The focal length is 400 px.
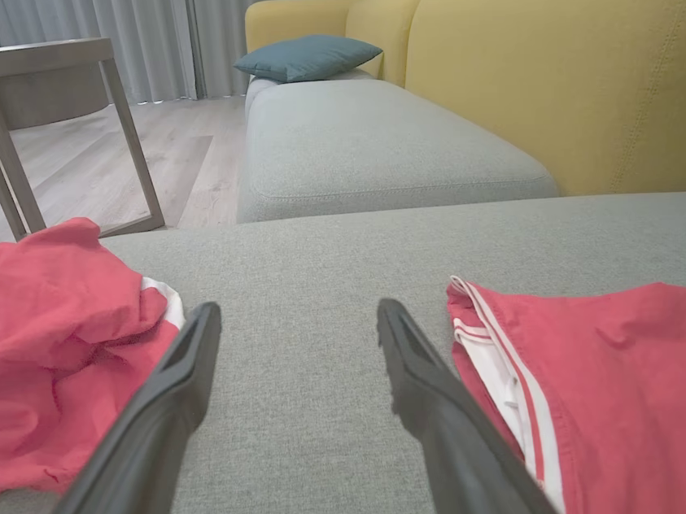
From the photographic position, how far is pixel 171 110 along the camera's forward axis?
3.065 metres

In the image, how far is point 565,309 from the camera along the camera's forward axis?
28.2cm

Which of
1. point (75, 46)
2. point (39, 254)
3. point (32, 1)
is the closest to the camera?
point (39, 254)

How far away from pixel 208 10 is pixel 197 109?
86.6cm

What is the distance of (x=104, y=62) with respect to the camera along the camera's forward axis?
1.001m

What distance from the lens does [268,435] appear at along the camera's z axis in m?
0.224

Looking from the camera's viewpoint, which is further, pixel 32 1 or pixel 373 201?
pixel 32 1

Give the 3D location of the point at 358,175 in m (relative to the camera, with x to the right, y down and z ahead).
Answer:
(0.024, -0.138, 0.685)

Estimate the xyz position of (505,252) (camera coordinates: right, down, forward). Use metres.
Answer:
(0.151, -0.004, 0.391)

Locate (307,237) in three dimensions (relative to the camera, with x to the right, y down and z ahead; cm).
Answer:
(-3.9, -2.1, 43.3)

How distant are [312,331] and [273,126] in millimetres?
777

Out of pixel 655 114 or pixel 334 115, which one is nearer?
pixel 655 114

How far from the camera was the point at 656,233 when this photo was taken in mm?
429

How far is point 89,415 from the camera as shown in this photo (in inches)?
7.99

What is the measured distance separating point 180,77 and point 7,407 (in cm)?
378.6

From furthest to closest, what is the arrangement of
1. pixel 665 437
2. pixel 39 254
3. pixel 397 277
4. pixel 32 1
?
pixel 32 1, pixel 397 277, pixel 39 254, pixel 665 437

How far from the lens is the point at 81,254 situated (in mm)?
269

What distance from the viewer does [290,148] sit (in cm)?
78.7

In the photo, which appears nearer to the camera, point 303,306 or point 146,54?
point 303,306

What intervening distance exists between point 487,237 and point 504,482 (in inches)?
15.24

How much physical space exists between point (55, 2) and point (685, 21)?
3.997 metres

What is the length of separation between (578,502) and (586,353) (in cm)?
9.8

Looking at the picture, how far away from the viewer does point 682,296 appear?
0.905 feet
